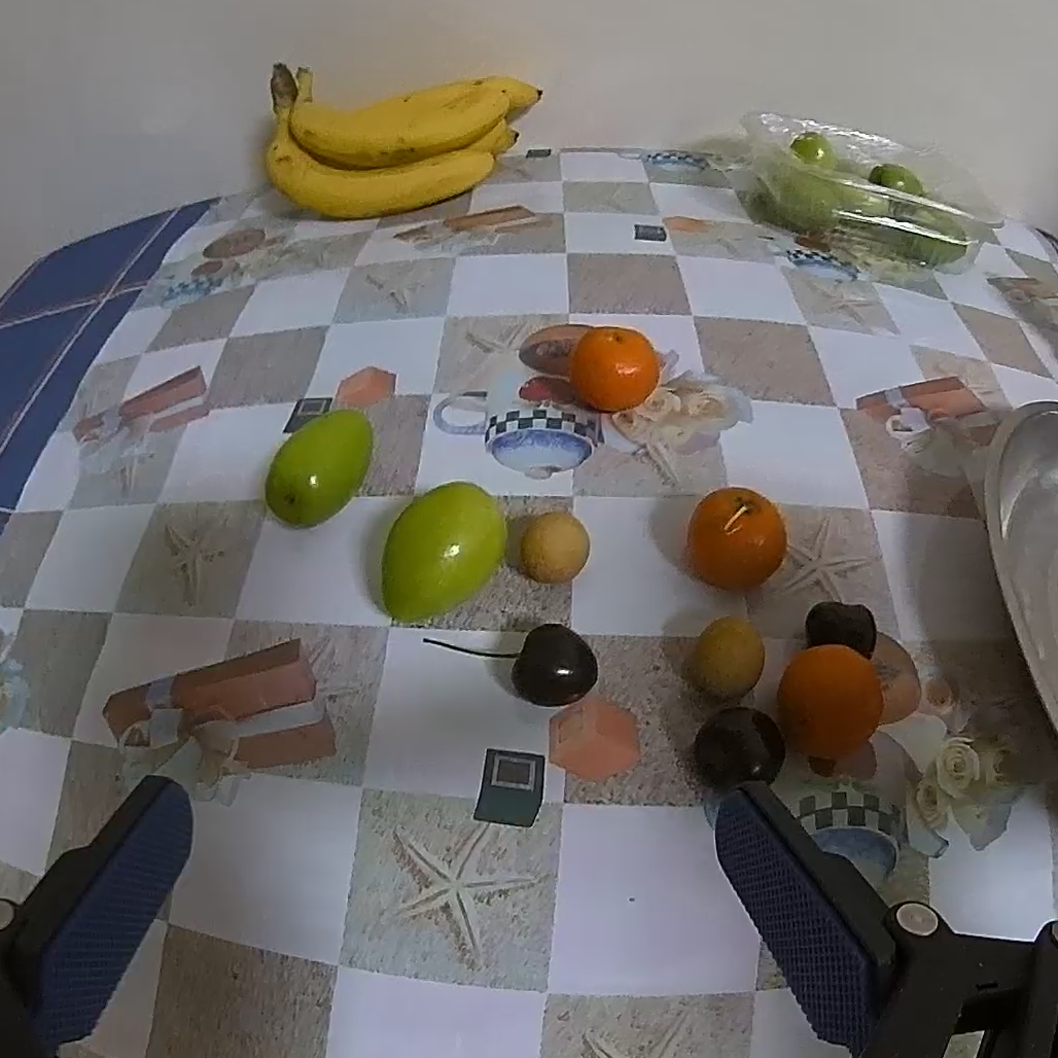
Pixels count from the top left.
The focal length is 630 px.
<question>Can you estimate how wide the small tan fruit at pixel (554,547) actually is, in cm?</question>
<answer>2.5 cm.</answer>
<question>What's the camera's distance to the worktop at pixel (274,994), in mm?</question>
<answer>171 mm.</answer>
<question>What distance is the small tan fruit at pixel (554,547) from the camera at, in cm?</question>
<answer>21.7 cm.</answer>
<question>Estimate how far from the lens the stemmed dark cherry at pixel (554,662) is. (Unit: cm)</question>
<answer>19.8 cm.</answer>
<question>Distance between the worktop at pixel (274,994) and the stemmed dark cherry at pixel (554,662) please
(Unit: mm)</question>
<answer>144 mm.</answer>
